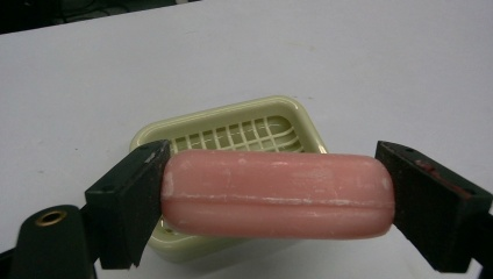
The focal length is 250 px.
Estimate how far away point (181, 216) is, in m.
0.077
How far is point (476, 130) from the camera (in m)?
0.219
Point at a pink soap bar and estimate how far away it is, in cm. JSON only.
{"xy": [236, 194], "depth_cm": 7.7}
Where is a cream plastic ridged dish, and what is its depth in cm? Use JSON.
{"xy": [264, 124], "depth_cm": 19.0}
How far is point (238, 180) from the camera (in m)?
0.078
